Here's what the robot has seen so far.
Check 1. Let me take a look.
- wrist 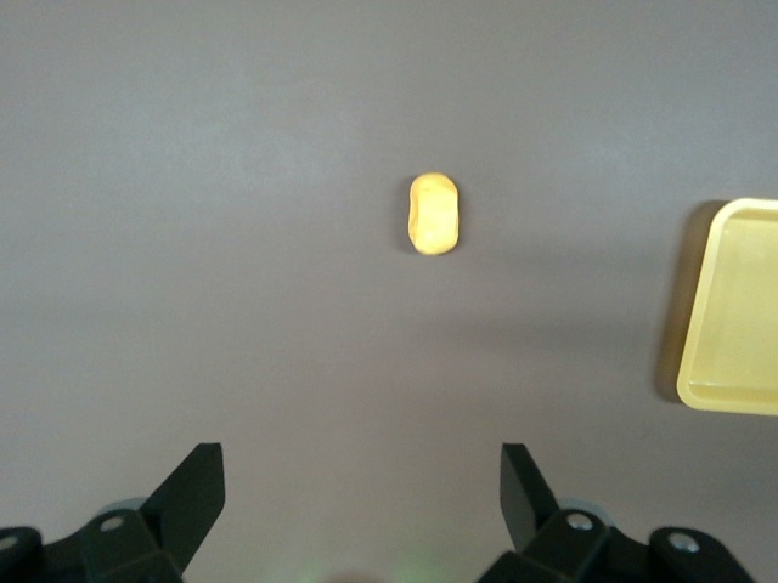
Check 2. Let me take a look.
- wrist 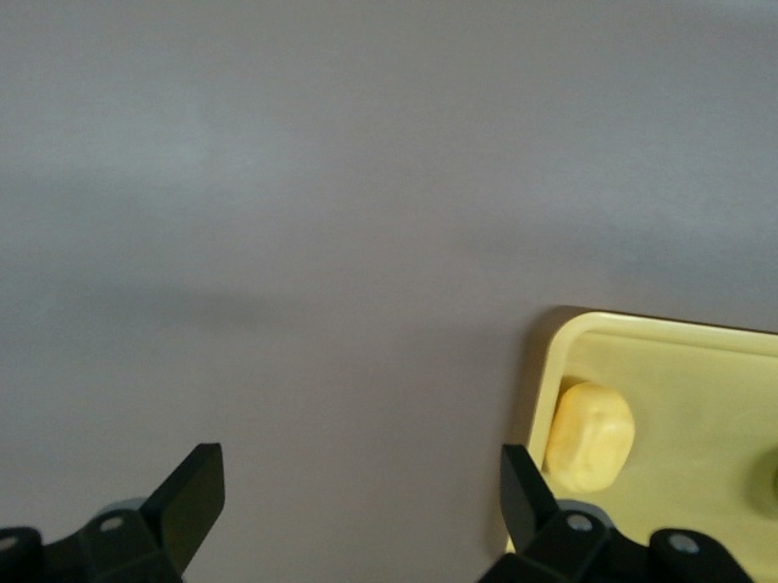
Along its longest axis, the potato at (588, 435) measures 91 millimeters.
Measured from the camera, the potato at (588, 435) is 380 millimeters away.
